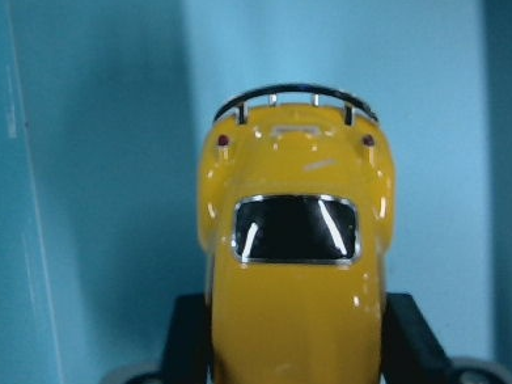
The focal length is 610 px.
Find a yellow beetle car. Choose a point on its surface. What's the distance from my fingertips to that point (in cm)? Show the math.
Where the fingertips would meet: at (292, 329), depth ≈ 16.0 cm
Yellow beetle car: at (295, 172), depth ≈ 13.9 cm
Forward = object depth - fingertip depth = 13.9 - 16.0 = -2.1 cm
Right of the fingertips ≈ -0.1 cm
Down from the fingertips ≈ -4.3 cm
Total distance = sqrt(forward^2 + right^2 + down^2) = sqrt((-2.1)^2 + (-0.1)^2 + (-4.3)^2) = 4.8 cm
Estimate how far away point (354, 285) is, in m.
0.134
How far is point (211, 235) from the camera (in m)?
0.149
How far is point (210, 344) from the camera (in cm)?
13.9
